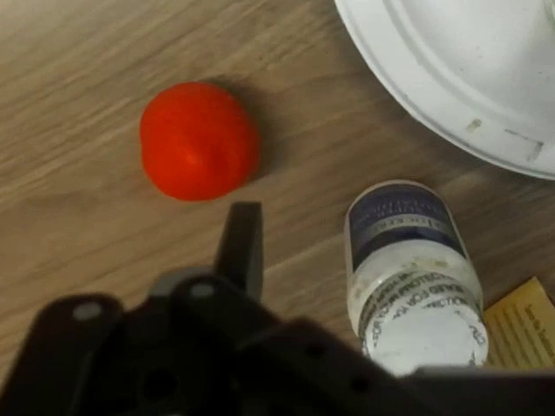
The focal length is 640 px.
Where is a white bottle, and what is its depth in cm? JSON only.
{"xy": [415, 297], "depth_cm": 19.3}
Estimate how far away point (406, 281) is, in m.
0.199
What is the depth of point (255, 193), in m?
0.273
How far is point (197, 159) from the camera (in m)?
0.218
